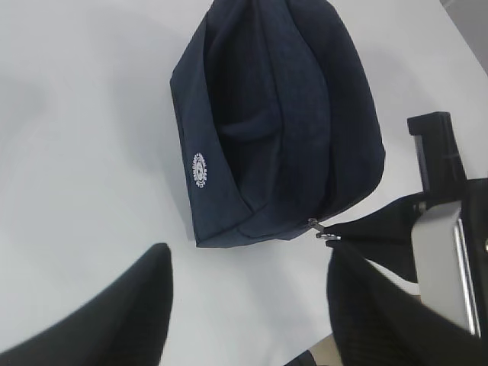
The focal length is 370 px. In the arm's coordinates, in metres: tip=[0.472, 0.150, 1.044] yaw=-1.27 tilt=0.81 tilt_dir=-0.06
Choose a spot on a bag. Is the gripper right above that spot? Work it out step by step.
Bag: at (299, 140)
Spot straight below the gripper: (143, 302)
Offset right in the picture ≈ 0.069 m
Offset up in the picture ≈ 0.098 m
Picture right, in the arm's axes = (cos(yaw), sin(yaw)) = (cos(-1.27), sin(-1.27)) = (0.296, -0.955)
Picture up, in the arm's axes = (-sin(yaw), cos(yaw)) = (0.955, 0.296)
Move = offset right × picture right + offset up × picture up = 0.069 × (0.296, -0.955) + 0.098 × (0.955, 0.296) = (0.114, -0.037) m
Target = tip + move = (0.472, 0.150) + (0.114, -0.037) = (0.586, 0.113) m
Length of the move = √(0.114² + (-0.037)²) = 0.120 m
Lined up (within 0.02 m)? 0.120 ≥ 0.02, so no
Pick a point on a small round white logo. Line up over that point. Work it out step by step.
Small round white logo: at (199, 165)
Spot straight below the gripper: (143, 302)
Offset right in the picture ≈ 0.028 m
Offset up in the picture ≈ 0.118 m
Picture right, in the arm's axes = (cos(yaw), sin(yaw)) = (cos(-1.27), sin(-1.27)) = (0.296, -0.955)
Picture up, in the arm's axes = (-sin(yaw), cos(yaw)) = (0.955, 0.296)
Move = offset right × picture right + offset up × picture up = 0.028 × (0.296, -0.955) + 0.118 × (0.955, 0.296) = (0.121, 0.008) m
Target = tip + move = (0.472, 0.150) + (0.121, 0.008) = (0.593, 0.158) m
Length of the move = √(0.121² + 0.008²) = 0.121 m
Lined up to begin with (within 0.02 m)? 0.121 ≥ 0.02, so no
